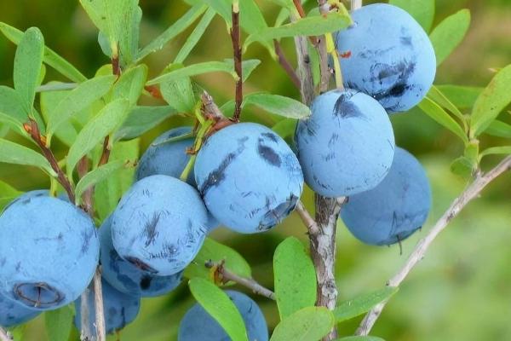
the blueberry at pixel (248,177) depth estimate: 5.1 inches
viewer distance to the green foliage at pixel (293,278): 5.4 inches
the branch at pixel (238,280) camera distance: 6.0 inches
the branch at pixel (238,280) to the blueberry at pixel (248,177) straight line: 1.1 inches
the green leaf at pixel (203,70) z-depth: 5.1 inches
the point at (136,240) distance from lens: 5.1 inches
